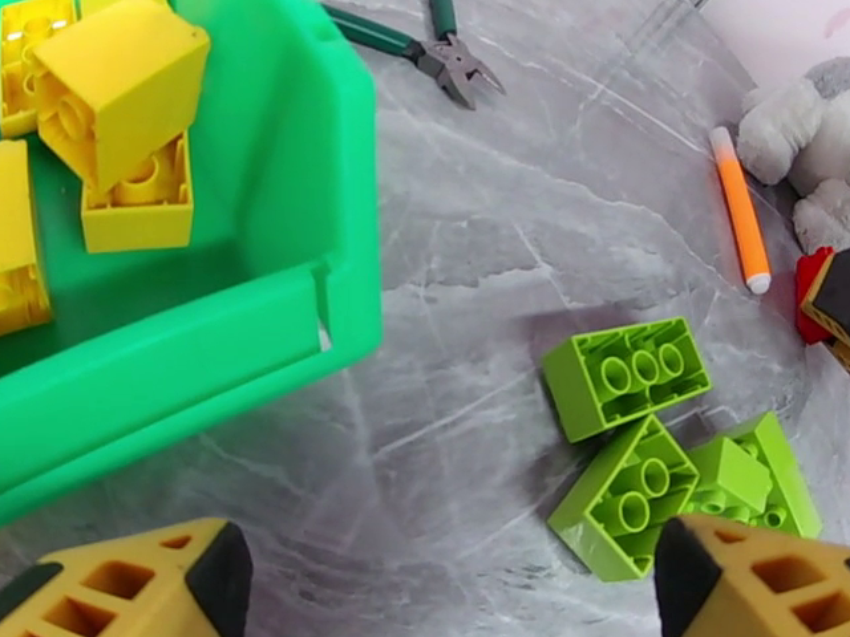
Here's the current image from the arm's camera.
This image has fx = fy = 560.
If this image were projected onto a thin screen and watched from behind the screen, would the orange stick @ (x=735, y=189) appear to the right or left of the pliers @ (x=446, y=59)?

Left.

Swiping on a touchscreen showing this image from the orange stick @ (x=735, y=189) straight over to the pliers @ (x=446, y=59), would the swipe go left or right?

Left.

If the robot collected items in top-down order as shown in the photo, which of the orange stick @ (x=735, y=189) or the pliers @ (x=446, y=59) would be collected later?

The orange stick.

